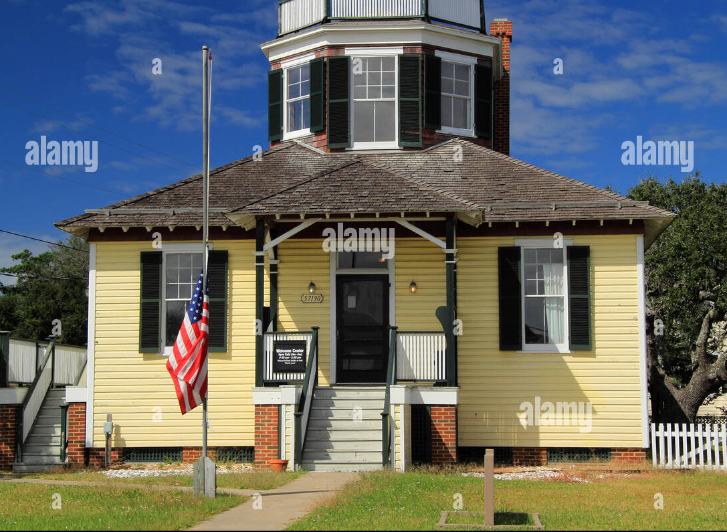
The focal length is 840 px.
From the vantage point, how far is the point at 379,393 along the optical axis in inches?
623

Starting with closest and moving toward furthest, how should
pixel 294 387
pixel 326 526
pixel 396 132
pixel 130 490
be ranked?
1. pixel 326 526
2. pixel 130 490
3. pixel 294 387
4. pixel 396 132

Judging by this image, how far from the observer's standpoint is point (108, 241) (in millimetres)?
16880

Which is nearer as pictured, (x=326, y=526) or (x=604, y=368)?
(x=326, y=526)

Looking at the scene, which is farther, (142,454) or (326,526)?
(142,454)

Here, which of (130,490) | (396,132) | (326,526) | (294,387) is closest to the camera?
(326,526)

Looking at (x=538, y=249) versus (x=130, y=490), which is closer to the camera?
(x=130, y=490)

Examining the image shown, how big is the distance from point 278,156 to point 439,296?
210 inches

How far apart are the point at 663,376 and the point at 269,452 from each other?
1342 centimetres

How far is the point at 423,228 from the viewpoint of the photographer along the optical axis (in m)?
16.6

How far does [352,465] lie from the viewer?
14.2 metres

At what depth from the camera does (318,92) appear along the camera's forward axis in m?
19.2

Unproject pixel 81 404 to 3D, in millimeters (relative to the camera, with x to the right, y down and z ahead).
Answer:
(-5602, 2754, 16633)

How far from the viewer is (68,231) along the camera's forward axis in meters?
16.7

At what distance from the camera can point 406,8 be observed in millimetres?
19476

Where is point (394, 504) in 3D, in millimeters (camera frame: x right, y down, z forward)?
(387, 3007, 10541)

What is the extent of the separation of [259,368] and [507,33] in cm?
1173

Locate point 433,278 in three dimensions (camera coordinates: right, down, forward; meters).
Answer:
(1.38, 0.24, 16.63)

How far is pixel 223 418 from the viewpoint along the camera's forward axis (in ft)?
54.1

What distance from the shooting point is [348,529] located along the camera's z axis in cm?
894

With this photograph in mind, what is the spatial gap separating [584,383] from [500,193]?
13.6ft

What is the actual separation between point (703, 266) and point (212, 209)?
1383 centimetres

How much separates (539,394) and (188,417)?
6.90 m
